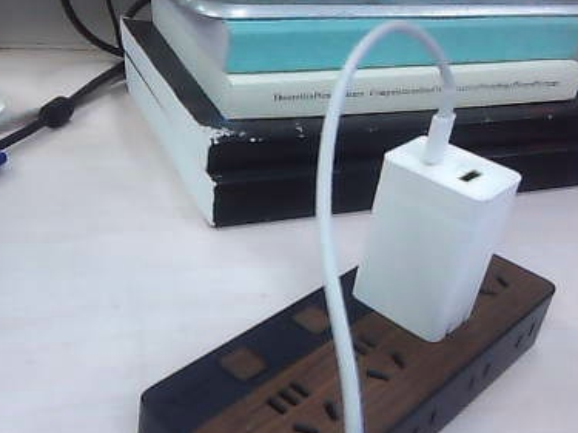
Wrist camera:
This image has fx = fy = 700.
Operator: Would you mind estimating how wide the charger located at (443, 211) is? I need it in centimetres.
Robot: 4.6cm
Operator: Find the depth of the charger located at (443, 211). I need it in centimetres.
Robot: 25.1cm
